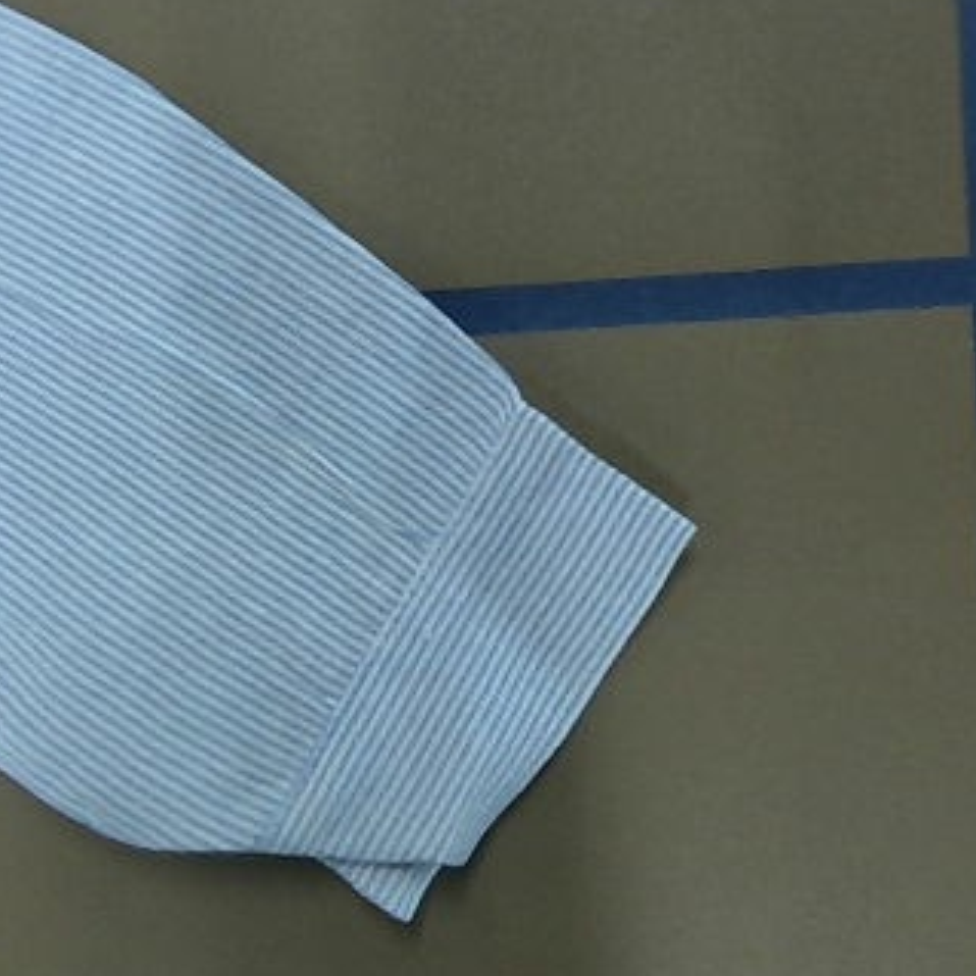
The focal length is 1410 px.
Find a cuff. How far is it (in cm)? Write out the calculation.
Pixel: (555, 555)
Edges: (368, 861), (608, 467)
Span in the image = sqrt((608 - 368)^2 + (861 - 467)^2) = 461 px
Real span ≈ 9.0 cm
Depth = focal length * real span / span in the image = 1410 * 9.0 / 461 = 27.5 cm
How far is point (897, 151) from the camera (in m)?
0.278
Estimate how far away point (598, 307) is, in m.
0.283
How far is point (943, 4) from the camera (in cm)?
27.8
